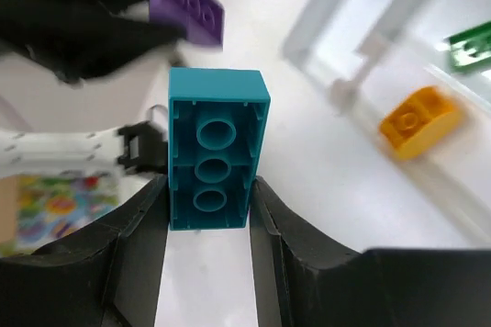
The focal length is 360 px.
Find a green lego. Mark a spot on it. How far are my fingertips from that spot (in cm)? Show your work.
Where the fingertips would meet: at (209, 183), depth: about 14.9 cm
Green lego: at (479, 48), depth: about 29.2 cm
Ahead = object depth - fingertip depth = 29.2 - 14.9 = 14.3 cm
Right of the fingertips: about 21.6 cm
Down from the fingertips: about -9.2 cm
Distance = sqrt(ahead^2 + right^2 + down^2) = sqrt(14.3^2 + 21.6^2 + (-9.2)^2) = 27.5 cm
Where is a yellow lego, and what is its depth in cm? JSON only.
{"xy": [429, 114], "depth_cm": 29.7}
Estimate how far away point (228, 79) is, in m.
0.119
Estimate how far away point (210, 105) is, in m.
0.118
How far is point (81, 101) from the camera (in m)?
0.825
